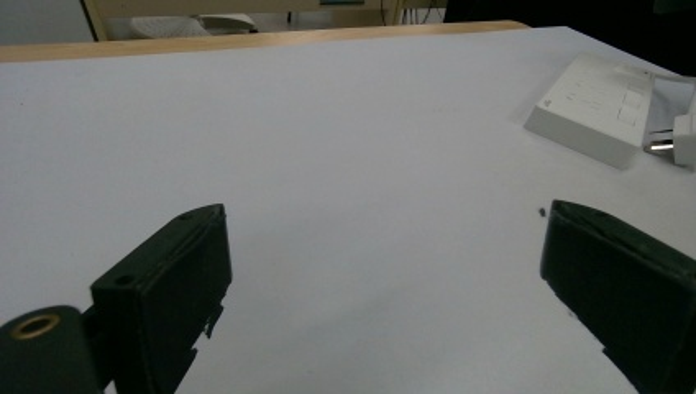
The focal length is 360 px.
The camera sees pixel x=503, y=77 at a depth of 41.1 centimeters.
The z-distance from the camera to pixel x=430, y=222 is 22.3 centimeters.
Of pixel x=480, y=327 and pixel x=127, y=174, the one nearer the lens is pixel x=480, y=327.
